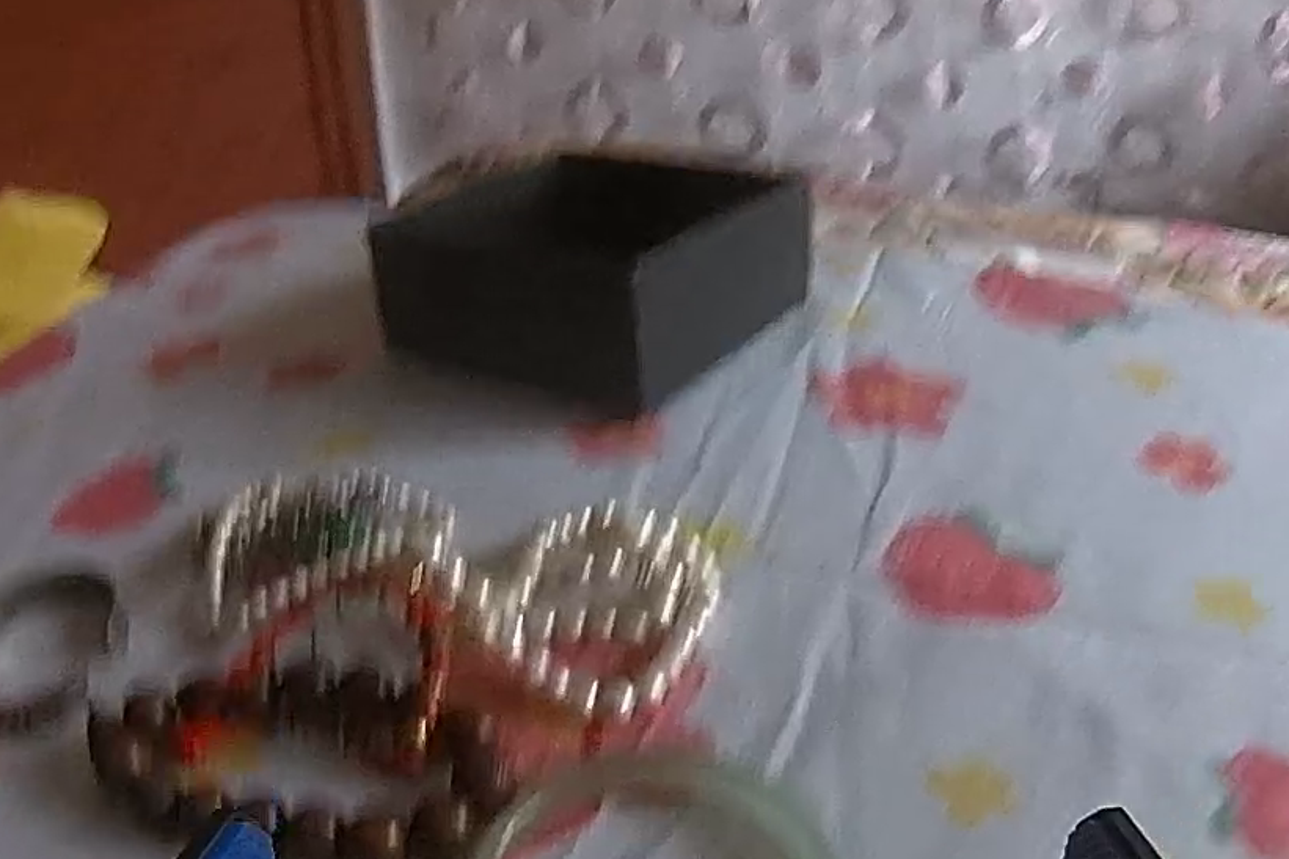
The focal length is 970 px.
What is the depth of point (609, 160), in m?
0.41
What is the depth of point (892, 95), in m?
1.93
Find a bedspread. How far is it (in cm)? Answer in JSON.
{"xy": [1052, 537], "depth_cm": 26.5}
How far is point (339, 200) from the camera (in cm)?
138.5
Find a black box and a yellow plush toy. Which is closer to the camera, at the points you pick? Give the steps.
Black box: pixel (598, 283), depth ≈ 29.3 cm
Yellow plush toy: pixel (24, 269), depth ≈ 63.5 cm
Compare the depths: 29.3 < 63.5
Closer to the camera: black box
